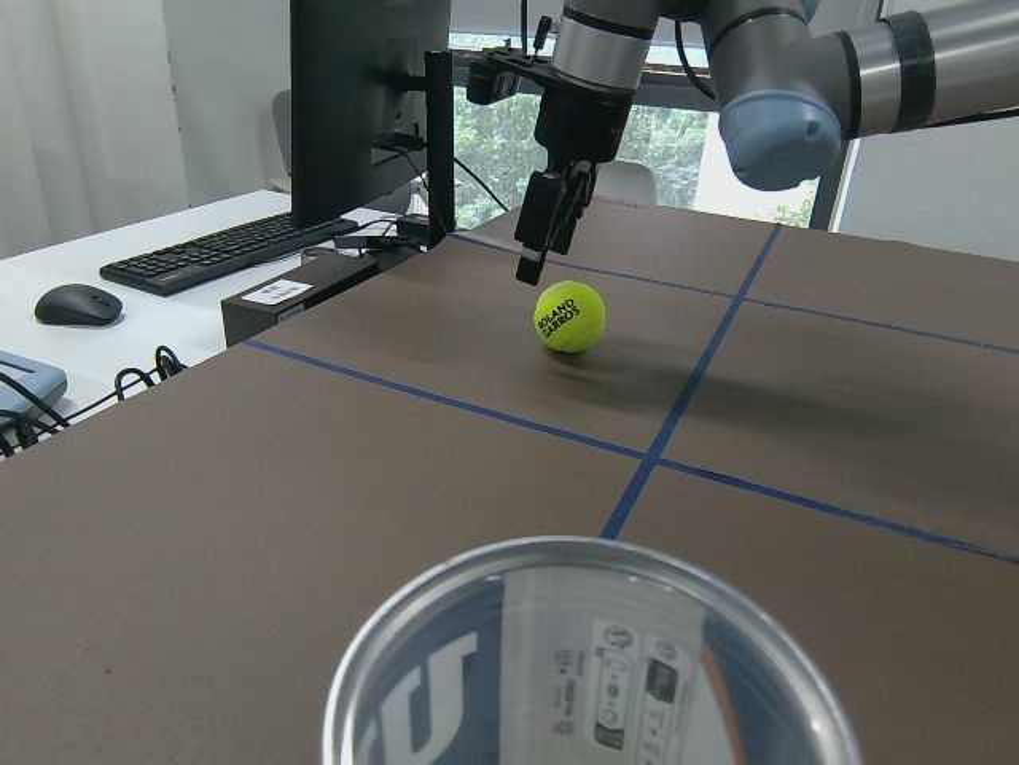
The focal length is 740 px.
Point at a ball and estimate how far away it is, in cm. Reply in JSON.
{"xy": [570, 309], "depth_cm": 68.6}
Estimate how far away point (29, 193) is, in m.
2.23
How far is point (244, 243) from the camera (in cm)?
123.8
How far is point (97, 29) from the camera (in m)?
2.04
